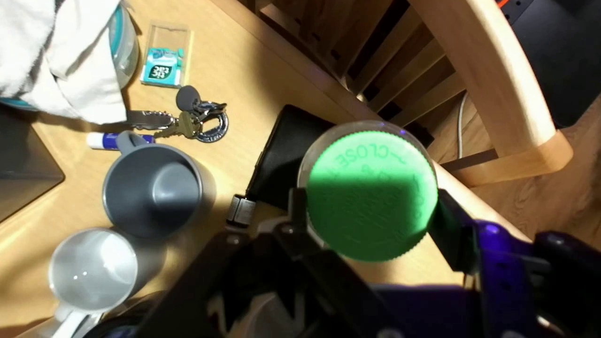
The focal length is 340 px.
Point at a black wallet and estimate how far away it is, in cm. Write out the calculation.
Position in the image: (299, 127)
Opposite edges: (267, 203), (309, 113)
Size in pixels = √((309 - 267)² + (203 - 113)²) = 99 px
Physical size ≈ 10.9 cm
Depth = focal length × physical size / size in pixels = 340 × 10.9 / 99 = 37.4 cm
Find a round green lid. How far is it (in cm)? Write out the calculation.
Position in the image: (372, 189)
Opposite edges: (349, 257), (391, 134)
Size in pixels = √((391 - 349)² + (257 - 134)²) = 130 px
Physical size ≈ 6.0 cm
Depth = focal length × physical size / size in pixels = 340 × 6.0 / 130 = 15.7 cm
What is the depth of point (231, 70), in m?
0.405
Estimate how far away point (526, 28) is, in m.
0.470
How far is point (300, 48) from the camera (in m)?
0.625
